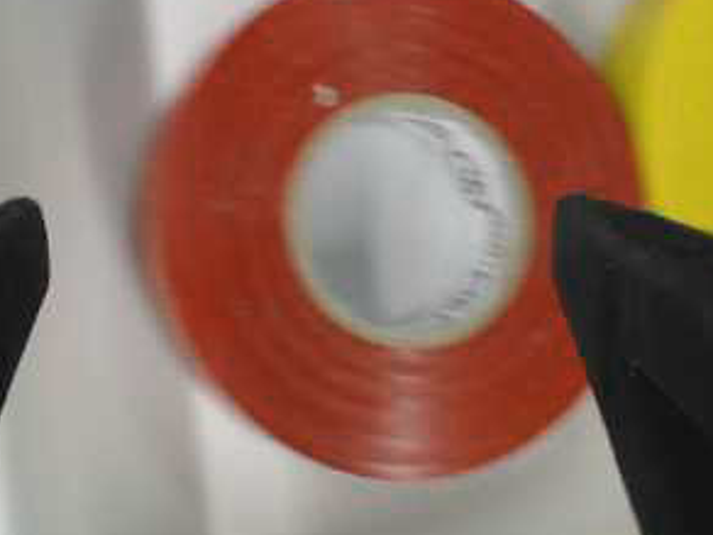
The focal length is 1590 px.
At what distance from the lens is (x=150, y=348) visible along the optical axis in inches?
9.22

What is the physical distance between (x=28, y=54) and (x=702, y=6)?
10.2 cm

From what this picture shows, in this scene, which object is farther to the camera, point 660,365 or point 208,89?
point 208,89

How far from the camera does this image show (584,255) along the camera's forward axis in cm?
14.8

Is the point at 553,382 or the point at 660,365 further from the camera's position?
the point at 553,382

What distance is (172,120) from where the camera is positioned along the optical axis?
221mm

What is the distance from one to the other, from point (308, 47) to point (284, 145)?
1.4cm

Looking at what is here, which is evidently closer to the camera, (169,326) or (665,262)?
(665,262)

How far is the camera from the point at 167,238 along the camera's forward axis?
0.219 metres

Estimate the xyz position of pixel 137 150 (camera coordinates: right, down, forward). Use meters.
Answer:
(-0.033, -0.017, 0.235)

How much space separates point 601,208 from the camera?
0.145 m

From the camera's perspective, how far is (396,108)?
0.745 ft

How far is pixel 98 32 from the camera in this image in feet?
0.766

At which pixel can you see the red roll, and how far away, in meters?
(384, 218), 0.243 meters

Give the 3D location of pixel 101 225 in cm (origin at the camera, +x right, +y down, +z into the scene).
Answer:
(-3.7, -0.6, 23.2)

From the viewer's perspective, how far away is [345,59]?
0.736 ft

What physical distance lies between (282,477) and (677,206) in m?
0.072
